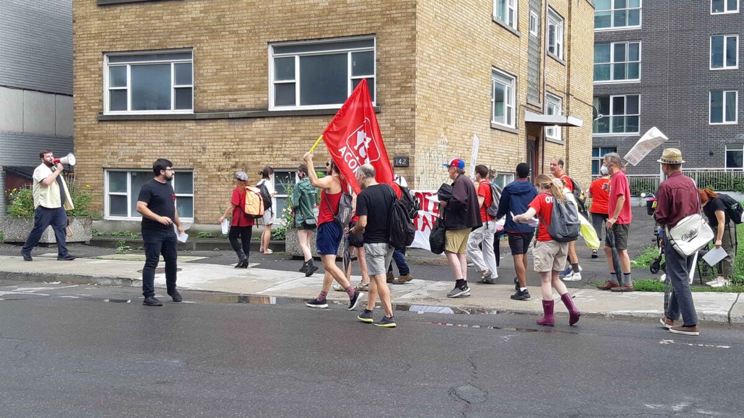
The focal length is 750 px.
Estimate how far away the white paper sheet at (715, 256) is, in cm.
950.8
